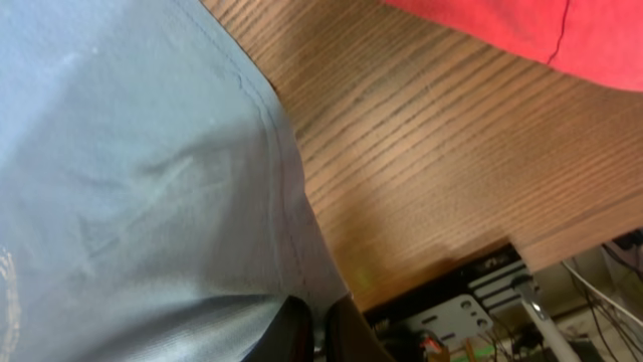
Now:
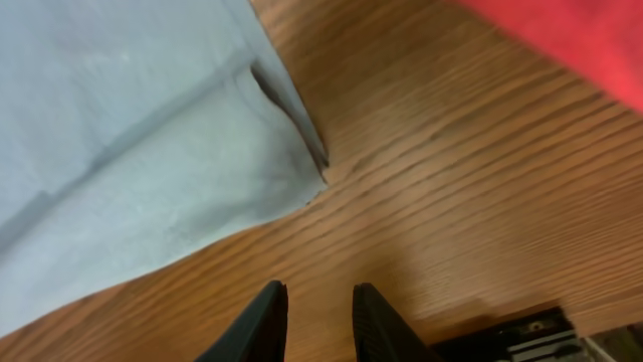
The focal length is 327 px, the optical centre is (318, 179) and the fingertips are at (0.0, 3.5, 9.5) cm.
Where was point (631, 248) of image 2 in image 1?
[561, 180]
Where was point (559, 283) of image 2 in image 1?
[504, 221]
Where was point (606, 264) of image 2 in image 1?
[541, 198]
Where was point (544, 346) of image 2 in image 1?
[500, 278]
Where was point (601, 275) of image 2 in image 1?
[539, 208]
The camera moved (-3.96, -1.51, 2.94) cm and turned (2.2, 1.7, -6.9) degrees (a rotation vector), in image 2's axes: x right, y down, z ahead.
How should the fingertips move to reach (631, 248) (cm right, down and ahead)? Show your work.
Same point in image 1: (561, 180)
Lens distortion: small
With the camera's turn undone = (561, 180) rotated by (-2.2, -1.7, 6.9) degrees = (544, 220)
Shift in x = 544 - 631 = -87 px
Pixels from centre = 544 - 318 = 226 px
Depth = (focal length * move right - pixels from centre * move ahead) / shift = (327 * (-3.96) - 226 * 2.94) / (-87) = (-1294.92 - 664.44) / (-87) = -1959.36 / (-87) = 22.5 cm
Right of the camera ≈ 21.8 cm
Down from the camera ≈ 4.8 cm
Offset = (right, down, depth) - fingertips = (21.8, 4.8, 22.5) - (0.0, 3.5, 9.5) = (21.8, 1.3, 13.0) cm
Between the fingers? no
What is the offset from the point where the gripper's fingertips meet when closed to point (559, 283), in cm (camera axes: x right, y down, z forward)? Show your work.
Same point in image 1: (504, 221)
Lens distortion: small
With the camera's turn undone = (504, 221) rotated by (-2.2, -1.7, 6.9) degrees = (486, 254)
Shift in x = 486 - 559 = -73 px
Pixels from centre = 486 - 318 = 168 px
Depth = (focal length * move right - pixels from centre * move ahead) / shift = (327 * (-3.96) - 168 * 2.94) / (-73) = (-1294.92 - 493.92) / (-73) = -1788.84 / (-73) = 24.5 cm
Right of the camera ≈ 18.3 cm
Down from the camera ≈ 7.8 cm
Offset = (right, down, depth) - fingertips = (18.3, 7.8, 24.5) - (0.0, 3.5, 9.5) = (18.3, 4.3, 15.0) cm
Between the fingers? no
